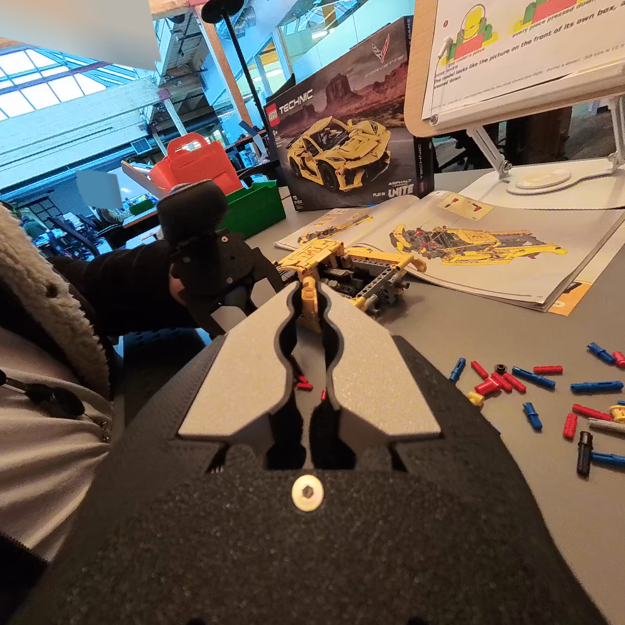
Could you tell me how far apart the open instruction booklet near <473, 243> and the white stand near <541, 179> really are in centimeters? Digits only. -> 18.4
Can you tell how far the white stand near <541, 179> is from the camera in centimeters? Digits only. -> 39.0
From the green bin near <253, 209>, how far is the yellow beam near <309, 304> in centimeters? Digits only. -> 66.7
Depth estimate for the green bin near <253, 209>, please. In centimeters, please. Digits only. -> 71.7
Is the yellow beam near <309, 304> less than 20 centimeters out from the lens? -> yes
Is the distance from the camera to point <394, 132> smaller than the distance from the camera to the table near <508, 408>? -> no
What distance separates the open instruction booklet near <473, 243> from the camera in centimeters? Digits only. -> 33.3
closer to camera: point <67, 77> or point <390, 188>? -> point <390, 188>
